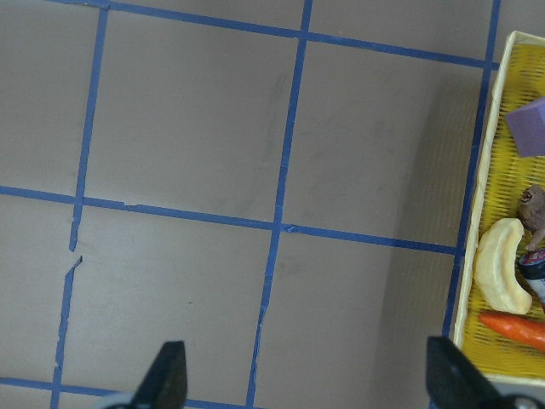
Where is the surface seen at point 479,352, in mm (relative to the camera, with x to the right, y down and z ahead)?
(255, 181, 487)

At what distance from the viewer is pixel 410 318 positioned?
1.644ft

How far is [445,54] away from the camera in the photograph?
1.604 ft

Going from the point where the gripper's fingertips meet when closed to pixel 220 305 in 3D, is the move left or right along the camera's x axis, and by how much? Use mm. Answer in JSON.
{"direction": "left", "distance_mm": 78}

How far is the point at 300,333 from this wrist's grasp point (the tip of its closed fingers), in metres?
0.352

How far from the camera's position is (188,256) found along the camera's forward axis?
1.600 feet

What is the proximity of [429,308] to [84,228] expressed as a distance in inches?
17.36

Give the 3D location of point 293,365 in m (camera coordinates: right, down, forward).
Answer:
(0.025, 0.201, 0.498)

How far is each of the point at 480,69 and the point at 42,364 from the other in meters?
0.656

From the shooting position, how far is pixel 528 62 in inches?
18.23

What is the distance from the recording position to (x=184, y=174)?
483 millimetres

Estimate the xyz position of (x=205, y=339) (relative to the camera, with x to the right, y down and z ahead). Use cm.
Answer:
(-8.5, 16.6, 49.2)

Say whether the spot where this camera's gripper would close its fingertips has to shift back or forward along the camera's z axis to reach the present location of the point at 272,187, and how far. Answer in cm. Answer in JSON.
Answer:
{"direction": "forward", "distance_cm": 32.7}

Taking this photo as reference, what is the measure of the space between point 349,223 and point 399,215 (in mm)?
64

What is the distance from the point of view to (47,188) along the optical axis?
478 mm

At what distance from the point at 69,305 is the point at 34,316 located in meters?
0.045

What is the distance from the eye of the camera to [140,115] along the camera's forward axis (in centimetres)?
47.8

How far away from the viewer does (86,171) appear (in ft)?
1.571

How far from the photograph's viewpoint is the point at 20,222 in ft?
1.570

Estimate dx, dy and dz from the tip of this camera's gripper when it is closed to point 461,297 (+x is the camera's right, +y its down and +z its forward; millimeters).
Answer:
(193, 43, 272)

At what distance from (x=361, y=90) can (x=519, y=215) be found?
0.245 m

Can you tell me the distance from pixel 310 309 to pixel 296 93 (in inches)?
10.59
